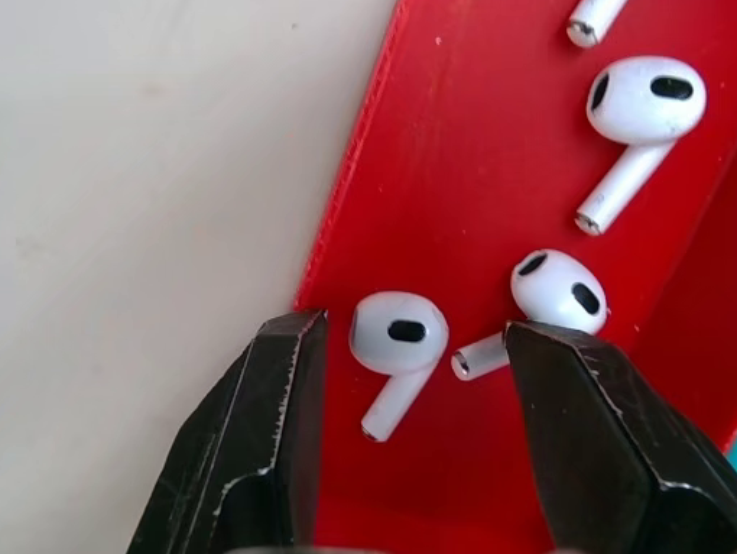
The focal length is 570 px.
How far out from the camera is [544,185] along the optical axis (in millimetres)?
108

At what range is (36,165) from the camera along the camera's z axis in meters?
0.100

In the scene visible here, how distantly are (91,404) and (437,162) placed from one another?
0.270 feet

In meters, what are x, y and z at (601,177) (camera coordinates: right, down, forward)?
(0.045, -0.019, 0.109)

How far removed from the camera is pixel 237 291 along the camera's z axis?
109 mm

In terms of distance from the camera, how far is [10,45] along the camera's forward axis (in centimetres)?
9.4

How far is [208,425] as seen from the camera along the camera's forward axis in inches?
2.67

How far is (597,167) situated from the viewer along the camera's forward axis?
4.25 inches

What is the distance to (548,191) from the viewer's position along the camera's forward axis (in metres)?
0.108

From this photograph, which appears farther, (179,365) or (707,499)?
(179,365)

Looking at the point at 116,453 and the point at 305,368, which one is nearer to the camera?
the point at 305,368

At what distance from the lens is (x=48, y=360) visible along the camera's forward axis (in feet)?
0.358

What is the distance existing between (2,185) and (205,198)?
1.36 inches

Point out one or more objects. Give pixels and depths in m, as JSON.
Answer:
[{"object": "red tray", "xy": [502, 125], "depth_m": 0.104}]

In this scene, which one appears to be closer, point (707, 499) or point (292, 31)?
point (707, 499)

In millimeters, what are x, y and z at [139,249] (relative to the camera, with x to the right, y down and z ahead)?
(-42, -5, 105)

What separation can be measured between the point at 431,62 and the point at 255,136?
0.110ft

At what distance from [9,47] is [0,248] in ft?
0.112
